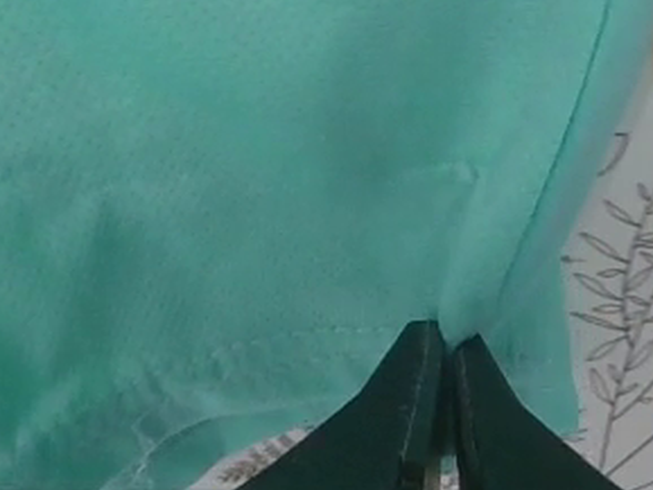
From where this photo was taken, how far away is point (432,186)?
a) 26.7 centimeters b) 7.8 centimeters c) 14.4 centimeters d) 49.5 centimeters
c) 14.4 centimeters
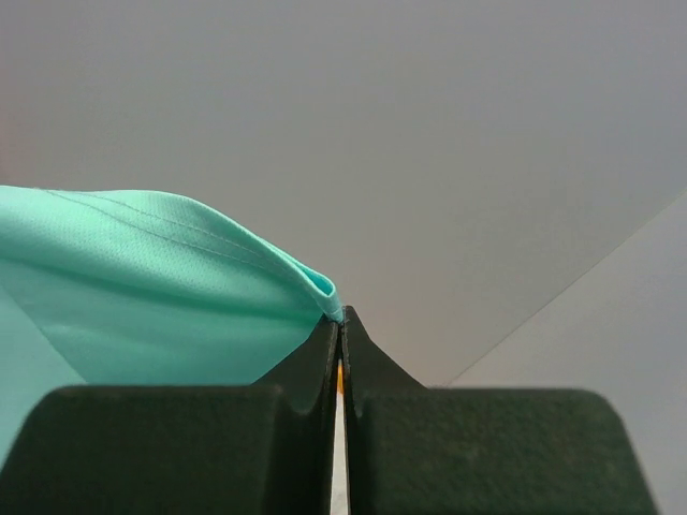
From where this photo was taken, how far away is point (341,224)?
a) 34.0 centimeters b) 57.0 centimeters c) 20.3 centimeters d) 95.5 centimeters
b) 57.0 centimeters
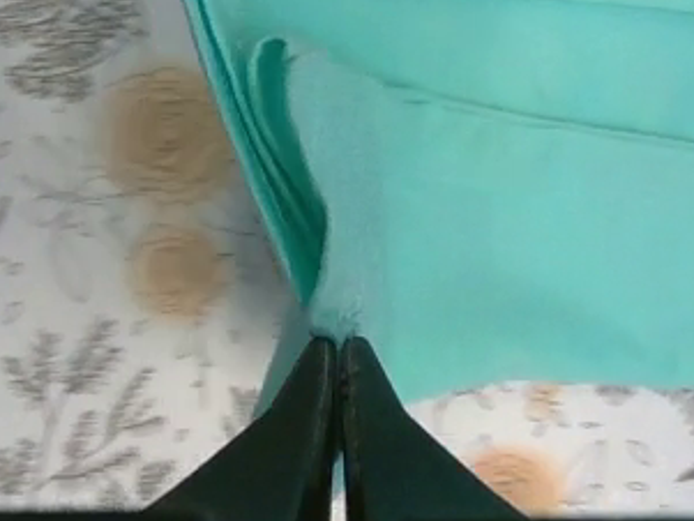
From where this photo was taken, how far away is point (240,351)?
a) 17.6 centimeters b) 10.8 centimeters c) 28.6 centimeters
c) 28.6 centimeters
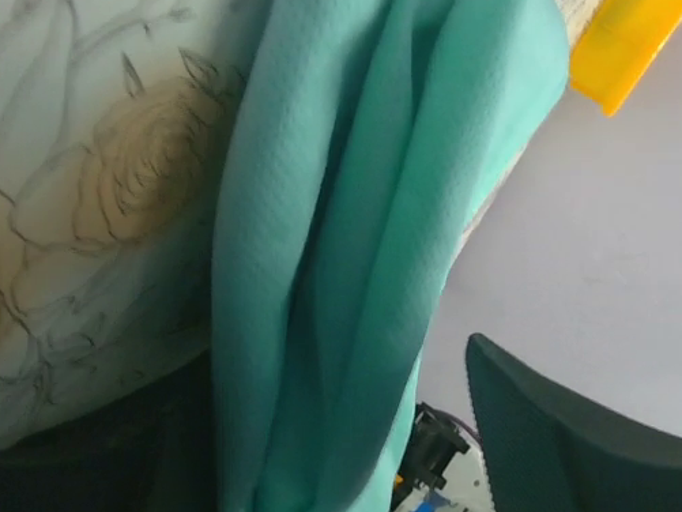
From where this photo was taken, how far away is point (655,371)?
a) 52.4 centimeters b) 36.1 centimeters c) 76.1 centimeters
c) 76.1 centimeters
